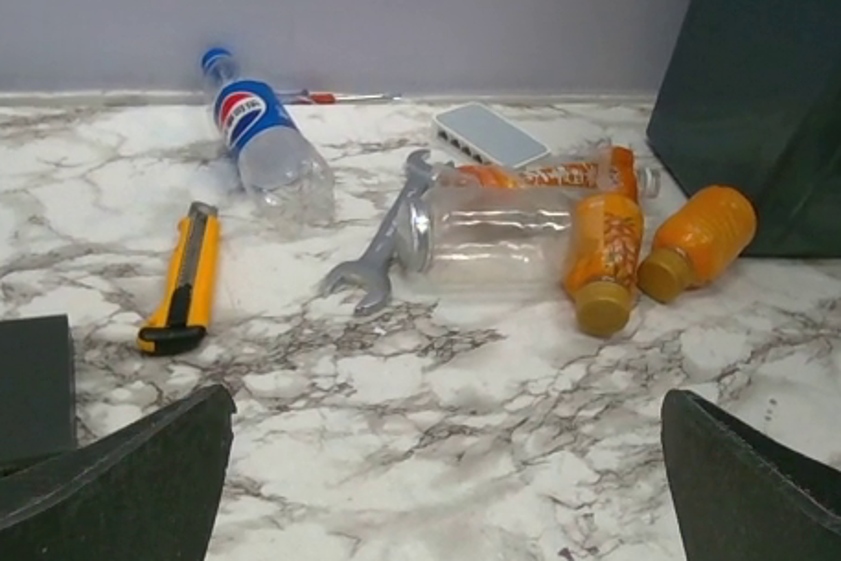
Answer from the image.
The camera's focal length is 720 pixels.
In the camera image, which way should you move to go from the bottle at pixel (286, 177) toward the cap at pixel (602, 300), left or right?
right

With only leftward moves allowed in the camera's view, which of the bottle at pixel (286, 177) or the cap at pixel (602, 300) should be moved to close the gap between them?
the cap

